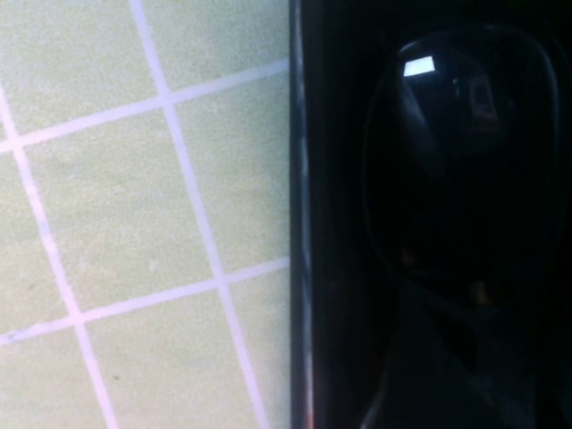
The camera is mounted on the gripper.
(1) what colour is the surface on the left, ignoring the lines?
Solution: It's a pale yellowish green.
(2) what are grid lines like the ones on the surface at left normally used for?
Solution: They're normally used for lining things up or measuring them.
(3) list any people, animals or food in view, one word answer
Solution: None
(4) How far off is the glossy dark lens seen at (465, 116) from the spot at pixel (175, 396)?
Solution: 10.1 cm
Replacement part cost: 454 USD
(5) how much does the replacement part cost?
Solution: The replacement part costs 454 USD.
